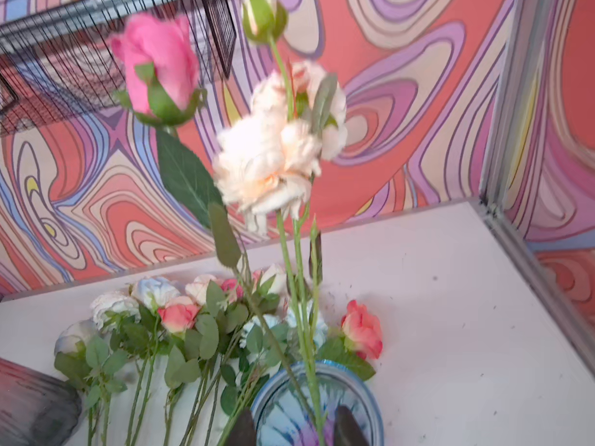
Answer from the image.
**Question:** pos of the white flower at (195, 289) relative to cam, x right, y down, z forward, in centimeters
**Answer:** (-16.9, 8.7, 59.7)

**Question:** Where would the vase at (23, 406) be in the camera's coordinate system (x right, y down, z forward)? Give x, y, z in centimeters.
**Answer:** (-37.0, 22.0, 45.6)

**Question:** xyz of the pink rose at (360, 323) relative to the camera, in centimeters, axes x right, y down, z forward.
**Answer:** (10.3, 11.2, 46.1)

